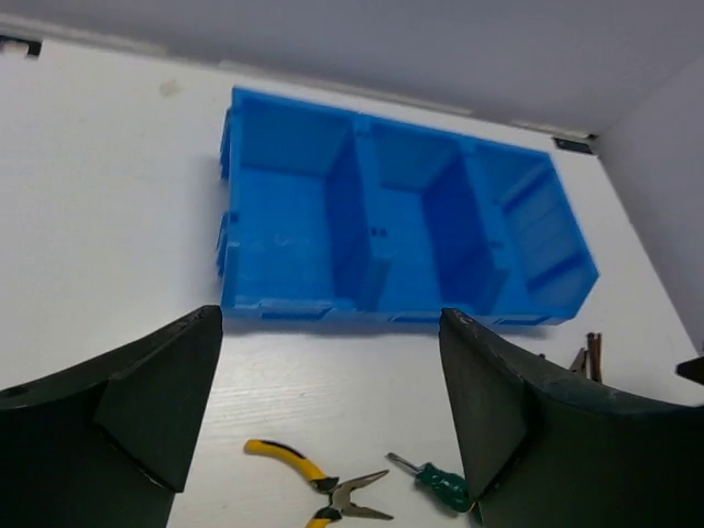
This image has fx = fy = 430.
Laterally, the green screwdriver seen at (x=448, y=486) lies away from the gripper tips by 11.2 cm to the right.
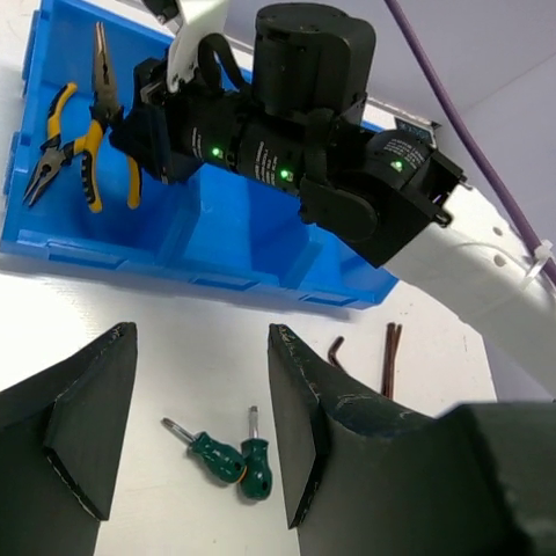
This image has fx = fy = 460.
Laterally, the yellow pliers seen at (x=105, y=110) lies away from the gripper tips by 9.7 cm to the left.
